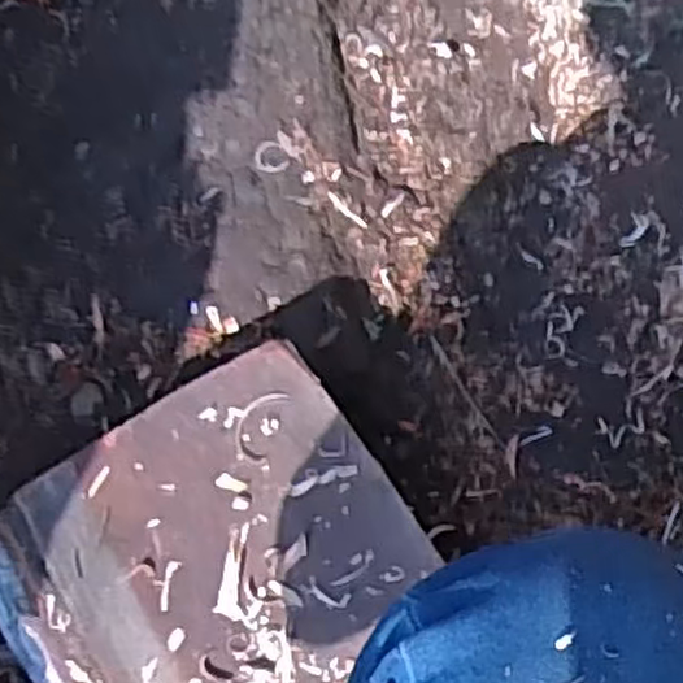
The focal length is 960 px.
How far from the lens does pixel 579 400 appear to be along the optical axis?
923 millimetres

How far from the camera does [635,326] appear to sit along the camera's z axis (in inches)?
36.58

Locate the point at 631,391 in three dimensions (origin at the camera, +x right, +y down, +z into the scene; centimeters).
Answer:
(27.9, 4.6, 90.1)

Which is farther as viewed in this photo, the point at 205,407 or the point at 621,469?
the point at 621,469

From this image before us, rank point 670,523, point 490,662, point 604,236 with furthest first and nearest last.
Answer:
point 604,236
point 670,523
point 490,662

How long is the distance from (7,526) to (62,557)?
0.053 meters

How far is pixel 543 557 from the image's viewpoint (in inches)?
10.00

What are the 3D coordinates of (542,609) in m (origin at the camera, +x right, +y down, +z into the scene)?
(0.052, 0.069, 0.238)

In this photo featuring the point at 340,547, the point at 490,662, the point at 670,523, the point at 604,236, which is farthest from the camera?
the point at 604,236

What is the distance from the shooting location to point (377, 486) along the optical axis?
2.412 feet

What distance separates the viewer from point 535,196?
101.3 cm

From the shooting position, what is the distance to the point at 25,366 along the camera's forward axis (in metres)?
0.932

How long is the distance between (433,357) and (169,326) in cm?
24.3

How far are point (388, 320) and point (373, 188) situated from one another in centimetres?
14.2

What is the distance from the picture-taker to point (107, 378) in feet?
3.000

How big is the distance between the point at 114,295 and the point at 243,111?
214 millimetres

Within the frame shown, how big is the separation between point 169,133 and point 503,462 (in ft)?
1.443

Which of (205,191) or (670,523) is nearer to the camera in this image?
(670,523)

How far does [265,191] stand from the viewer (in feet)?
3.159

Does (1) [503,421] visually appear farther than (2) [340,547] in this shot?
Yes

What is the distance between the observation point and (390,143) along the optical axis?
3.362ft

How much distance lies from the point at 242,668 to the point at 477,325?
42.3 centimetres

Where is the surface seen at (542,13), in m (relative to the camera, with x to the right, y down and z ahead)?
(0.214, -0.336, 1.056)
